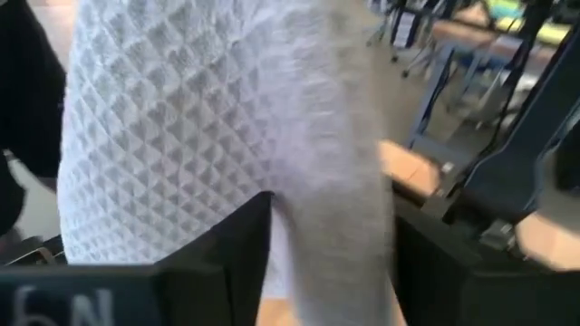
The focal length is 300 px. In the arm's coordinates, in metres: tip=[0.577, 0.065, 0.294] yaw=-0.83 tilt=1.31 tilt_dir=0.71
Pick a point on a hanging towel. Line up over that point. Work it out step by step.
Hanging towel: at (331, 226)
Going straight down, the gripper lands at: (316, 213)
Offset right in the image ≈ 0.001 m
Offset up in the image ≈ -0.017 m
Image right, in the arm's axes = (cos(yaw), sin(yaw)) = (cos(-0.83), sin(-0.83)) = (0.675, -0.738)
Image up, in the arm's axes = (-sin(yaw), cos(yaw)) = (0.738, 0.675)
Move = offset right · image right + offset up · image up = 0.001 · (0.675, -0.738) + (-0.017) · (0.738, 0.675) = (-0.012, -0.012) m
Goal = tip + move = (0.577, 0.065) + (-0.012, -0.012) = (0.565, 0.053) m
Distance to move = √((-0.012)² + (-0.012)²) = 0.017 m
Already lined up (within 0.02 m)? 0.017 < 0.02, so yes
